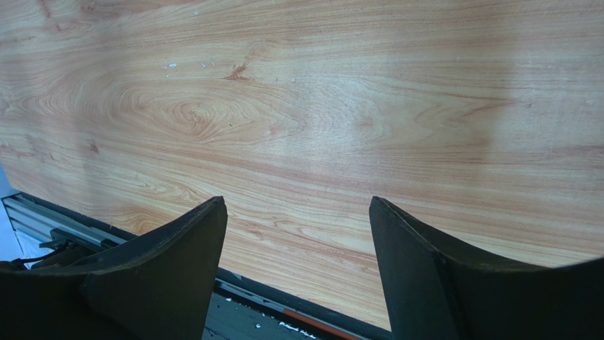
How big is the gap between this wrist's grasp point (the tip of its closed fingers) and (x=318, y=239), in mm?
114

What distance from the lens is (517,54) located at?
153 mm

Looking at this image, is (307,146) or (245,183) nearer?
(307,146)

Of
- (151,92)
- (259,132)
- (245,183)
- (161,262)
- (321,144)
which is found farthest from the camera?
(151,92)

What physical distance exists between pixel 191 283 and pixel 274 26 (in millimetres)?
179

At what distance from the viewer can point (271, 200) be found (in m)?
0.27

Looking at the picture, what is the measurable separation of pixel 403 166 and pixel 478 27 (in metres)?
0.09

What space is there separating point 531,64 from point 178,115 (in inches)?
10.65

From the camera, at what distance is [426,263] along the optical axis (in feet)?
0.27

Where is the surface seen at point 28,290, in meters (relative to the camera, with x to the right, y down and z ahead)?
(-0.040, 0.018, 0.045)

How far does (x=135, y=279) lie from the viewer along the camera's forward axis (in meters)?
0.07

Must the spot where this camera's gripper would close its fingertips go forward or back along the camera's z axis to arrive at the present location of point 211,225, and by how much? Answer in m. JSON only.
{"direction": "back", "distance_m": 0.026}

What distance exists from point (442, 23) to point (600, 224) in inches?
5.31

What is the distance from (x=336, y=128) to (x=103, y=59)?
10.69 inches

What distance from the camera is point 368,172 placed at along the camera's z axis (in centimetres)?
21.3

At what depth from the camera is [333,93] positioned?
20.8 cm

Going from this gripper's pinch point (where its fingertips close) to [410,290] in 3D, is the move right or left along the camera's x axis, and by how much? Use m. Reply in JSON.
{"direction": "right", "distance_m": 0.035}

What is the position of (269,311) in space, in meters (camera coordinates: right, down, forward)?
(-0.030, 0.151, 0.320)

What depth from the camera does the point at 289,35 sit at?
0.21 meters

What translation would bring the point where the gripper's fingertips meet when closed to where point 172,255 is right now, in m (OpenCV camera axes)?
(-0.035, 0.007, -0.062)

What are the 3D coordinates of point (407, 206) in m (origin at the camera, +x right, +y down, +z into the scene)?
(0.074, 0.026, 0.208)

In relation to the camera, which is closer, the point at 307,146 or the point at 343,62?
the point at 343,62

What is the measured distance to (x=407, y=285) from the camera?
9.5cm

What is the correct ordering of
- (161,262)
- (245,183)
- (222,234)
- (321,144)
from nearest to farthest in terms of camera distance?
1. (161,262)
2. (222,234)
3. (321,144)
4. (245,183)

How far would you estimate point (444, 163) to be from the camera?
0.613 feet

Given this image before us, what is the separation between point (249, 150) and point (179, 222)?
15.7 centimetres

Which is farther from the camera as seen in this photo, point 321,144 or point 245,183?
point 245,183
